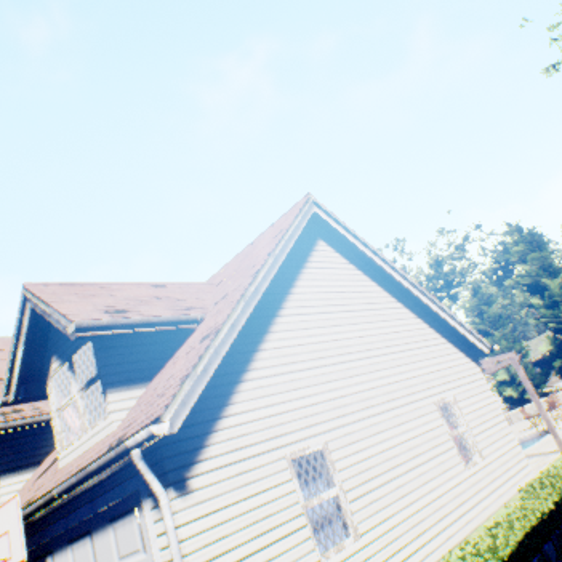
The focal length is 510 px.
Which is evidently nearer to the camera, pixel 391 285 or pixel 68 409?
pixel 68 409

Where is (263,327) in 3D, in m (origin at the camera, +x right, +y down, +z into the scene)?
(-0.30, 0.81, 9.70)

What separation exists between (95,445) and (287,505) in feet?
10.7

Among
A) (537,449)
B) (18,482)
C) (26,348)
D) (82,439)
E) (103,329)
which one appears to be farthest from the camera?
(537,449)

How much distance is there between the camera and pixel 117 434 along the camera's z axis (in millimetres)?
8130

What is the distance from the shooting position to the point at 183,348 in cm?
946

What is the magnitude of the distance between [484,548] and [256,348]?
5066mm

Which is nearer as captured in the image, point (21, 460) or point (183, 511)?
point (183, 511)

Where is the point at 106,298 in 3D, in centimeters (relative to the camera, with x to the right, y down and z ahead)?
(-326, 27, 996)

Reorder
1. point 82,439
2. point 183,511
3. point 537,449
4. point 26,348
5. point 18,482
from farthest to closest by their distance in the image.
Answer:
point 537,449
point 18,482
point 26,348
point 82,439
point 183,511

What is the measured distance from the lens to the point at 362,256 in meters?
13.1

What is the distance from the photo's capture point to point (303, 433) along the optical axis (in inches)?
358

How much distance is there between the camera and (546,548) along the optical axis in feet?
10.8

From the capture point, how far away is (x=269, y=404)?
351 inches

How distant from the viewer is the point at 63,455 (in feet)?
32.3

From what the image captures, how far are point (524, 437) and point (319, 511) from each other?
2044 cm

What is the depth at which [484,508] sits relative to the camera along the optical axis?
1143 cm

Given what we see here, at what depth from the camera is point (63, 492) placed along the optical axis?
8421 millimetres

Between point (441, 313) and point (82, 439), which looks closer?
point (82, 439)

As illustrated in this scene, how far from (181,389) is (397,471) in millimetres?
5073

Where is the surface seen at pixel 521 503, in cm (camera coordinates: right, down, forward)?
(514, 466, 1122)

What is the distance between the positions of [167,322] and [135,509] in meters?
2.95

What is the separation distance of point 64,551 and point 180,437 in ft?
11.8
